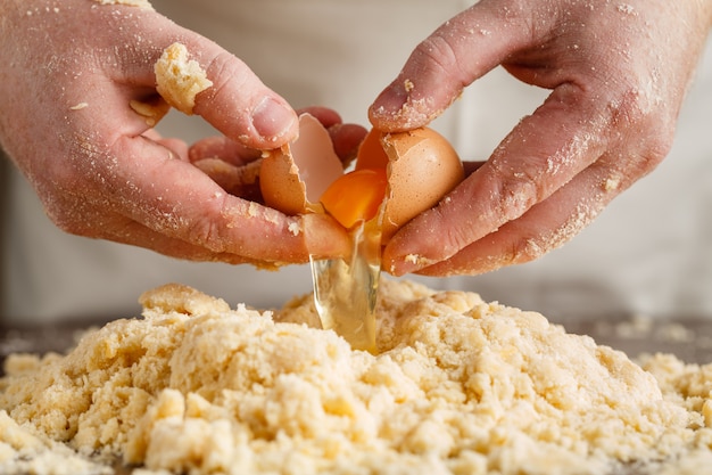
camera to the brown eggshell half at <416, 175> distance pls
(in cm)
=> approx. 43.3cm
distance camera the flour crumb at <180, 78>
(in cm)
=> approx. 42.2cm
Judging from the image, how far is the brown eggshell half at <416, 175> from the orange egg yolk at <355, 196> (cm)?
=> approx. 2.5cm
distance camera the orange egg yolk at <355, 196>
(in cm)
=> approx. 44.2cm
Is the spot at pixel <140, 236> less than 100cm from the camera? Return a boolean.
=> true
Distance from camera to the spot at pixel <566, 163>: does it exceed 70cm? Return a boolean.
=> false
What's the distance to the spot at pixel <450, 236> from the camera position (cm)?
=> approx. 43.6cm
Where along the depth axis is the spot at pixel <112, 169>, counting from the camera (cm)?
=> approx. 43.4cm
